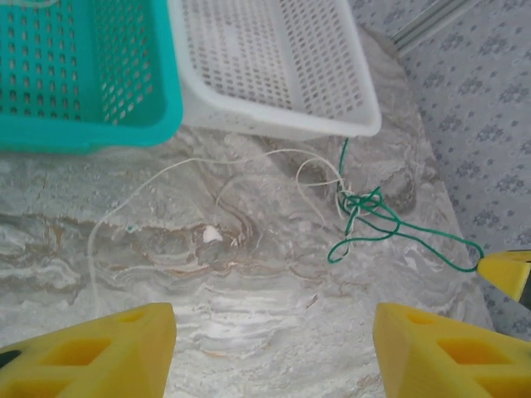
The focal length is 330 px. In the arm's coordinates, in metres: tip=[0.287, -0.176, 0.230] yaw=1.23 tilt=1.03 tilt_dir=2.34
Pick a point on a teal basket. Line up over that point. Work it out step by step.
Teal basket: pixel (83, 124)
Where the gripper would land: (110, 338)
Gap right in the image ≈ -0.059 m
Gap up in the image ≈ 0.110 m
Image right, in the arm's axes = (cos(yaw), sin(yaw)) = (cos(1.23), sin(1.23)) = (0.334, 0.942)
Image up, in the arm's axes = (-sin(yaw), cos(yaw)) = (-0.942, 0.334)
Move = gap right × image right + gap up × image up = -0.059 × (0.334, 0.942) + 0.110 × (-0.942, 0.334) = (-0.123, -0.019) m
Target = tip + move = (0.287, -0.176) + (-0.123, -0.019) = (0.164, -0.195) m
Distance to move = √((-0.123)² + (-0.019)²) = 0.124 m
Lined up already (within 0.02 m)? 0.124 ≥ 0.02, so no
